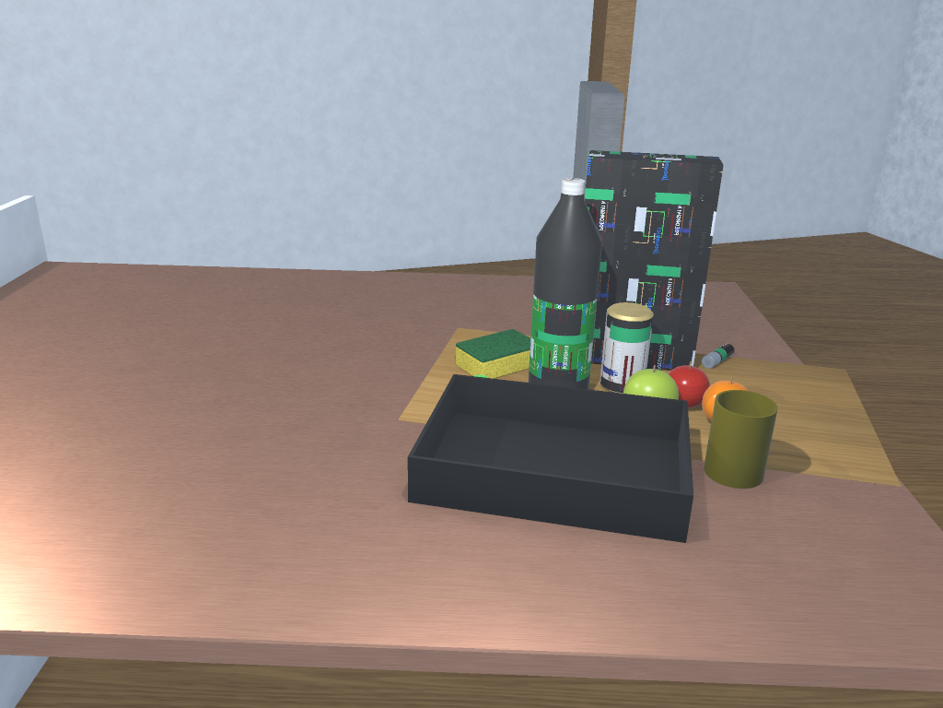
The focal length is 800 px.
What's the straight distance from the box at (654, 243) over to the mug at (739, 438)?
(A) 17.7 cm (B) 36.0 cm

B

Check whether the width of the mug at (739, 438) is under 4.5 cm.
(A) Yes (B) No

B

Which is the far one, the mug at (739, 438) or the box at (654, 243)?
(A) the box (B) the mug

A

